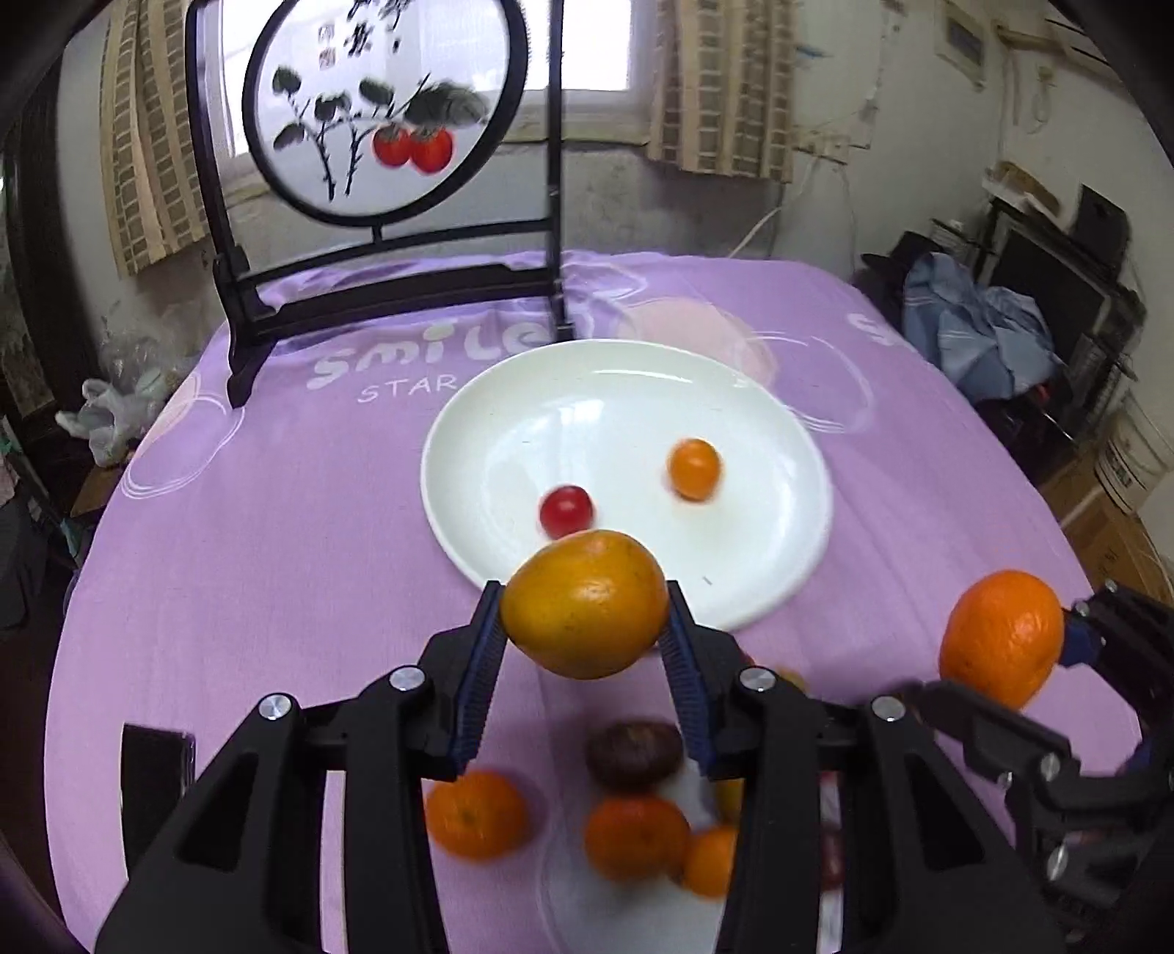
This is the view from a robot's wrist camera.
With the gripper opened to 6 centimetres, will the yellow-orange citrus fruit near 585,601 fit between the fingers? Yes
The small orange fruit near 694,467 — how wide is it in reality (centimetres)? 3.5
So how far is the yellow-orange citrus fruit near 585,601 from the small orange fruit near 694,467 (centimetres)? 18.9
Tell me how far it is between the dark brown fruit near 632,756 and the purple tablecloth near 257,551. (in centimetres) 26.3
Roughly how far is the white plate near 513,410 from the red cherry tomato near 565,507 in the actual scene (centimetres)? 11.4
